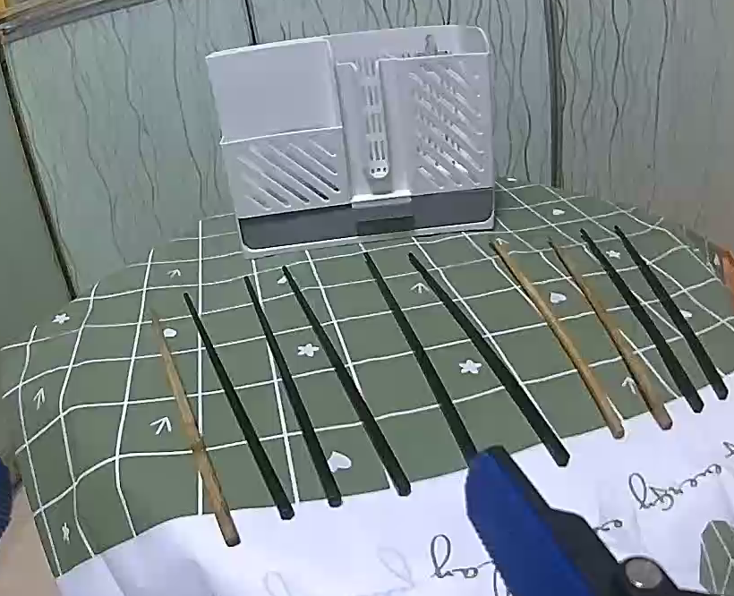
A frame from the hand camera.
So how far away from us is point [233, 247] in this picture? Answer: ~51.4 cm
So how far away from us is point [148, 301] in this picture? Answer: ~43.0 cm
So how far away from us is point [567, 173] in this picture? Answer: ~82.6 cm
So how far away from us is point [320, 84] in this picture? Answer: ~43.6 cm
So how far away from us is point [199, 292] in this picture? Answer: ~44.3 cm
